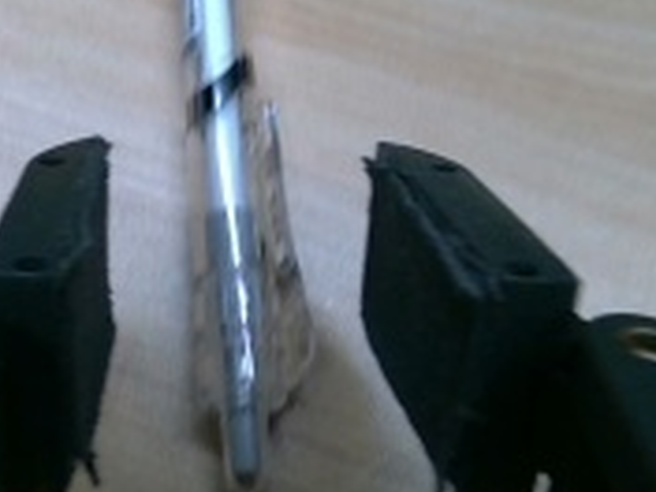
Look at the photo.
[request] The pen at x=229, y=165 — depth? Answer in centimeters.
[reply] 11.2cm
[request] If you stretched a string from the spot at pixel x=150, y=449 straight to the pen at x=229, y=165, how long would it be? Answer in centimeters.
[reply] 4.0cm
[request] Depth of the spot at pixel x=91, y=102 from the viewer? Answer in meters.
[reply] 0.131m
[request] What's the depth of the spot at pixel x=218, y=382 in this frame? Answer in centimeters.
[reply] 10.7cm
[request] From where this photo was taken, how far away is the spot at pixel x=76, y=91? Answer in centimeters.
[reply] 13.1cm
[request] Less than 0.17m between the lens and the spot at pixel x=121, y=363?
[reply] yes
